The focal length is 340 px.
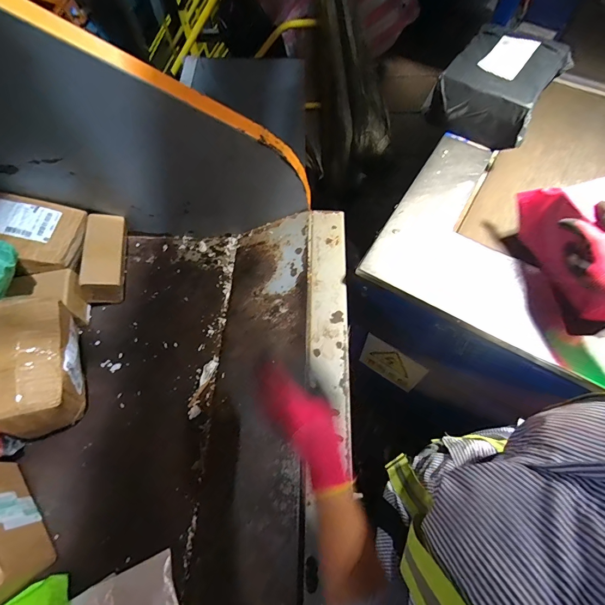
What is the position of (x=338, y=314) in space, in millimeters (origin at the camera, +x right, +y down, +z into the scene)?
(62, 21, 591)

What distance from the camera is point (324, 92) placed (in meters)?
1.476

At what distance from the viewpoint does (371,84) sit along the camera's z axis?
135.3 cm

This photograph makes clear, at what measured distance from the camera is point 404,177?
1.688 metres

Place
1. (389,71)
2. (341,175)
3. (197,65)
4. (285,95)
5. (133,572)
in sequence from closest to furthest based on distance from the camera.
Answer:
(133,572) → (197,65) → (285,95) → (341,175) → (389,71)

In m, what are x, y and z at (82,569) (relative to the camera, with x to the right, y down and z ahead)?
(-0.323, 0.392, 0.503)

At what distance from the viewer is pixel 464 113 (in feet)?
2.272

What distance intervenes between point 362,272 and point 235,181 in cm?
30.3

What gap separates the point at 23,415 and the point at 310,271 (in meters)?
0.486

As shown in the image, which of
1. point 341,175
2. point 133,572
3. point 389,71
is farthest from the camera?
point 389,71

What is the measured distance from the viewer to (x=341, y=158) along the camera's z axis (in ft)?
5.497

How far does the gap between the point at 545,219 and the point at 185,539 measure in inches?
29.46

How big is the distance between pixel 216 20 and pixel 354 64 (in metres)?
1.075

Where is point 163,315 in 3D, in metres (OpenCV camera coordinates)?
(-0.285, 0.026, 0.699)

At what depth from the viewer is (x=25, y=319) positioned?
540mm

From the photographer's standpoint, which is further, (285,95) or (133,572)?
(285,95)

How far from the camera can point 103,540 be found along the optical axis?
1.714ft

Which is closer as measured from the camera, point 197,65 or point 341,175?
point 197,65

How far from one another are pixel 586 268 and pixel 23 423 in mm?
817

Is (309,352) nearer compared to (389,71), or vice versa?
(309,352)

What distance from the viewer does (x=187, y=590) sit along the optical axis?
48.4 centimetres

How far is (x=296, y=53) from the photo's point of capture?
1.961m

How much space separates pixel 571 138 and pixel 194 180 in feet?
2.649
